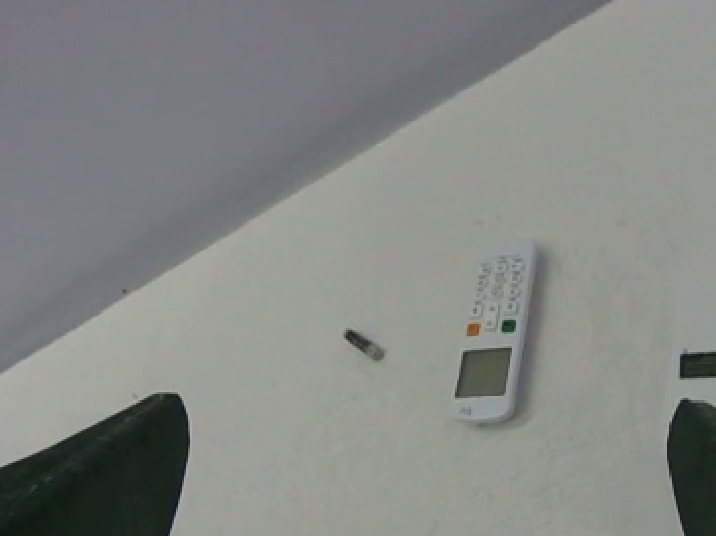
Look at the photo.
Tell me the sideways offset of the remote at pixel (496, 324) relative to the end effector.
[1] left by 1.6 inches [2] right by 1.6 inches
2
How far ahead of your fingertips is the remote at pixel (496, 324), counting only the way the gripper faces?
[1] 1.9 inches [2] 3.4 inches [3] 10.3 inches [4] 5.9 inches
3
